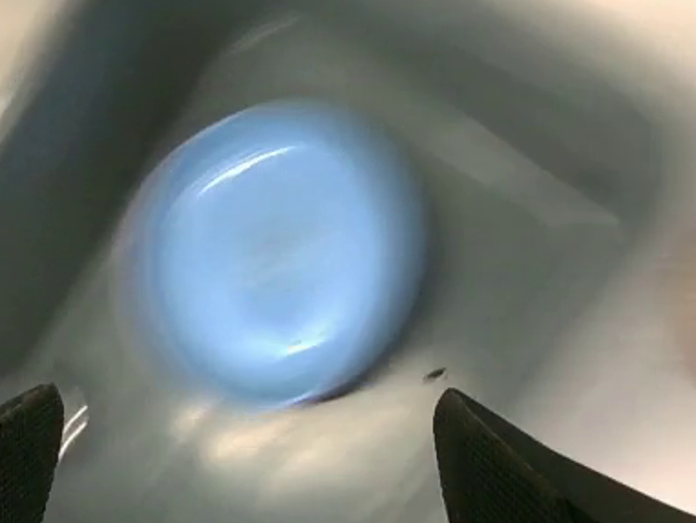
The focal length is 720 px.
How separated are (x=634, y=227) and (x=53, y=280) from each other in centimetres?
41.9

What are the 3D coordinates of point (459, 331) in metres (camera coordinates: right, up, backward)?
(0.069, -0.045, -0.460)

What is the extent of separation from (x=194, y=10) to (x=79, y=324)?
0.26 m

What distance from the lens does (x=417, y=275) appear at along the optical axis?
476 mm

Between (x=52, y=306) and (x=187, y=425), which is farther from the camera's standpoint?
(x=52, y=306)

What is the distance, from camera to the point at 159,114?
55.3cm

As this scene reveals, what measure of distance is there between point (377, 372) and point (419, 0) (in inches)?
9.08

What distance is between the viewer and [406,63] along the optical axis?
1.318 feet

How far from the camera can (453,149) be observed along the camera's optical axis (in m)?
0.48

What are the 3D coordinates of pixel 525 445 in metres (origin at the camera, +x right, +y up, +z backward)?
(0.028, -0.029, -0.114)

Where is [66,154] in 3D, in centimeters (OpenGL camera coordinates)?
(-20.3, 7.8, -50.6)

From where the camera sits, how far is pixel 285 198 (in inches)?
18.83

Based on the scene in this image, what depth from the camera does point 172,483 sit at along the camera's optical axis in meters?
0.51

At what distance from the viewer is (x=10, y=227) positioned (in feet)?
1.64

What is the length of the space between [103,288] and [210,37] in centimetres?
21.2

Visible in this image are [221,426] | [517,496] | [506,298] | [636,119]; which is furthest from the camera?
[221,426]

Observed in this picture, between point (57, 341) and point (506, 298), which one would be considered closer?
point (506, 298)

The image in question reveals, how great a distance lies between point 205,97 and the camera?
0.55 m

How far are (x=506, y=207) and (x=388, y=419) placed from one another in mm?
154

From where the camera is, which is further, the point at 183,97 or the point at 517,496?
the point at 183,97

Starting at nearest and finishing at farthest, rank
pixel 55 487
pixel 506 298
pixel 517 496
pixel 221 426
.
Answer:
pixel 517 496, pixel 506 298, pixel 221 426, pixel 55 487

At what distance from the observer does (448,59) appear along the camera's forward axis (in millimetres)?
358

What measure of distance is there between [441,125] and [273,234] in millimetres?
130
